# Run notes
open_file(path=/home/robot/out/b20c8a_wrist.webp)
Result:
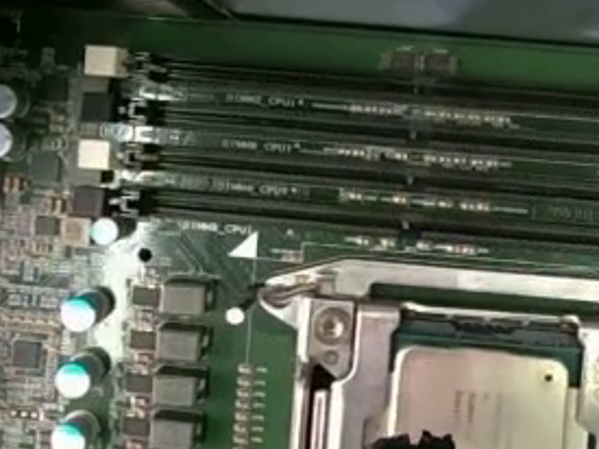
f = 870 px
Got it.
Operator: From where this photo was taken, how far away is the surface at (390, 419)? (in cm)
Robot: 19.5 centimetres or so.
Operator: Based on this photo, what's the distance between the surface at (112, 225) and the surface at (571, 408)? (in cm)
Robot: Close to 10.9 centimetres.
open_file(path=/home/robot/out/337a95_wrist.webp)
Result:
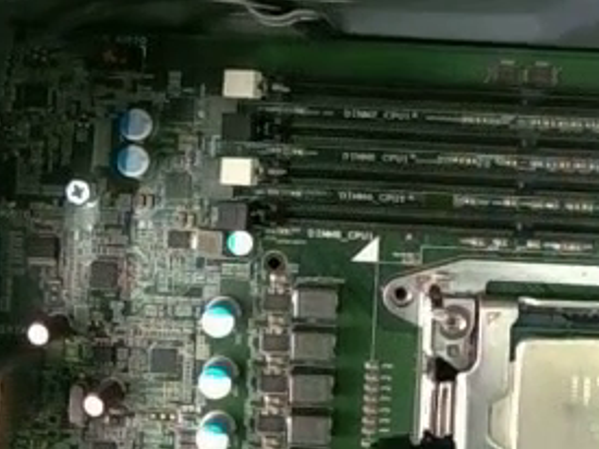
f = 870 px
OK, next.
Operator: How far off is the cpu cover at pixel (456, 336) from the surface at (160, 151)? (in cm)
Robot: Approximately 8.6 centimetres.
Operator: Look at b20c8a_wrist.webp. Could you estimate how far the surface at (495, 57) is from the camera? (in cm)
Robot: The surface at (495, 57) sits about 19.3 centimetres away.
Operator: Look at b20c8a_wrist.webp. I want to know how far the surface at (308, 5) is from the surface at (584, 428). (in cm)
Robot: approx 11.2 centimetres
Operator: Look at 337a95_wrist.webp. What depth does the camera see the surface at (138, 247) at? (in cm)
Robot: Looks like 21.9 centimetres.
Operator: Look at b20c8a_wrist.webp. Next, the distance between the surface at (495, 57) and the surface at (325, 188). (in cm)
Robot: ~4.9 centimetres
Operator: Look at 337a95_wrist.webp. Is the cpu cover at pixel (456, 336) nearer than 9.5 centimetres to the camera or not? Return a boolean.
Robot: false
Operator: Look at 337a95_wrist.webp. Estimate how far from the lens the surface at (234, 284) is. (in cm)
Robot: Depth: 21.9 centimetres.
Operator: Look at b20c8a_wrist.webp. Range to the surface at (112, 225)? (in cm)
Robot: Approximately 19.5 centimetres.
